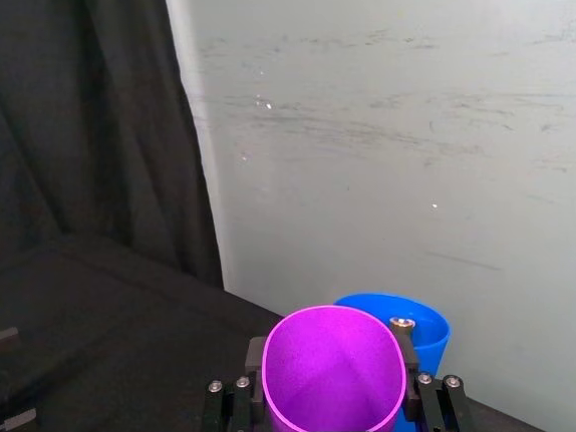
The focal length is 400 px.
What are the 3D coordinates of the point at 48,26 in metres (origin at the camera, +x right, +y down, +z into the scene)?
(-0.379, -0.301, 0.640)

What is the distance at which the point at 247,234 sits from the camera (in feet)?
3.051

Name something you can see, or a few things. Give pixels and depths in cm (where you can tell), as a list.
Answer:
- purple cup (330,372): 16.5 cm
- blue cup (426,326)

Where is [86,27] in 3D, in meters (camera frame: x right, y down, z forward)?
(-0.338, -0.318, 0.677)

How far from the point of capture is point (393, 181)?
638mm

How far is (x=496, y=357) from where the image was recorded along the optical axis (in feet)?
2.165

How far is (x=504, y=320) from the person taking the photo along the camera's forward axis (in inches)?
24.45

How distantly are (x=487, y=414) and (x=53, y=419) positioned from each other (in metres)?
0.411

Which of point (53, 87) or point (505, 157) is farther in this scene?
point (53, 87)

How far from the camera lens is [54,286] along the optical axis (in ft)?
1.975

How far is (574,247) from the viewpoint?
20.17 inches

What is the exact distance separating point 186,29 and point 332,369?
0.764m

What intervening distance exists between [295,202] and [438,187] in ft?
0.956

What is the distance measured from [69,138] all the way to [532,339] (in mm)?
848

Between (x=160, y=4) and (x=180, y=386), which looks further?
(x=160, y=4)

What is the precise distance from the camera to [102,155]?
762mm

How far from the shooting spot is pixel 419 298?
0.705m
